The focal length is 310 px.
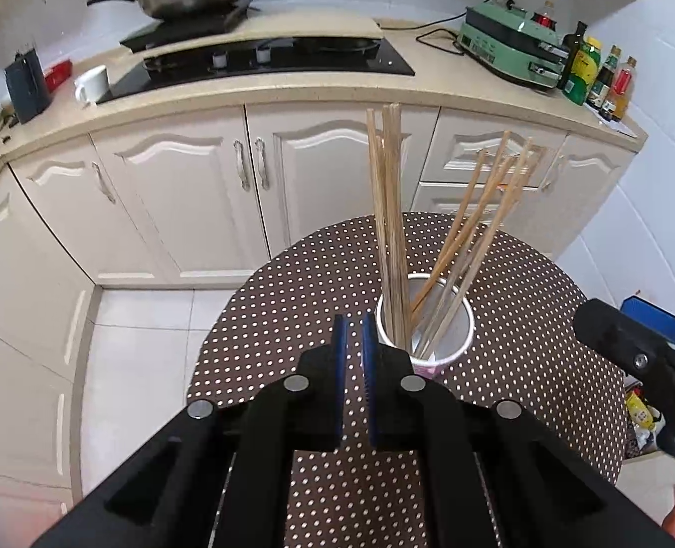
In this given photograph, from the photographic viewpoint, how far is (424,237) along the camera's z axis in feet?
1.350

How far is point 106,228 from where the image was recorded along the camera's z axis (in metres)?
0.749

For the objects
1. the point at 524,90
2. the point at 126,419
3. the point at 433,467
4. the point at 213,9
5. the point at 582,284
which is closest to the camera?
the point at 433,467

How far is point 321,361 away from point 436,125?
0.643 meters

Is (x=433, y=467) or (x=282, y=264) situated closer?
(x=433, y=467)

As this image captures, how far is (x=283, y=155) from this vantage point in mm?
631

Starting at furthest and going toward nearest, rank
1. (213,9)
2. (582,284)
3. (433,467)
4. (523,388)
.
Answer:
(582,284)
(213,9)
(523,388)
(433,467)

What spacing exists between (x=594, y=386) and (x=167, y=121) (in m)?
0.870

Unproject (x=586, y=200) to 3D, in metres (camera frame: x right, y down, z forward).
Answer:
(0.886, -0.243, 0.816)

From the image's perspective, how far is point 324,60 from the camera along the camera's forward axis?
556 mm

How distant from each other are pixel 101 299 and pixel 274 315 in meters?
1.184

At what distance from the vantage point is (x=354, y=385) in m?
0.302

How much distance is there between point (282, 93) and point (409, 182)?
1.251ft

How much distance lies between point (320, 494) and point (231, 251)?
2.599ft

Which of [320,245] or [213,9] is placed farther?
[213,9]

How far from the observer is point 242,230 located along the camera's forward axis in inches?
32.69

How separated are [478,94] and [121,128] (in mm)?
783

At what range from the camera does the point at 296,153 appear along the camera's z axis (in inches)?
24.92

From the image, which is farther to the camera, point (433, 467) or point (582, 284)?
point (582, 284)

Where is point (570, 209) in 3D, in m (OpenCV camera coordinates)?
(0.833, -0.214, 0.858)

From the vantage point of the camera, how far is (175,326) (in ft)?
3.405

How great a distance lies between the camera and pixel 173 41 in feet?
1.524

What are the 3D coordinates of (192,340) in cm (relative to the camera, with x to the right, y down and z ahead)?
(-52.5, 24.8, 101.9)
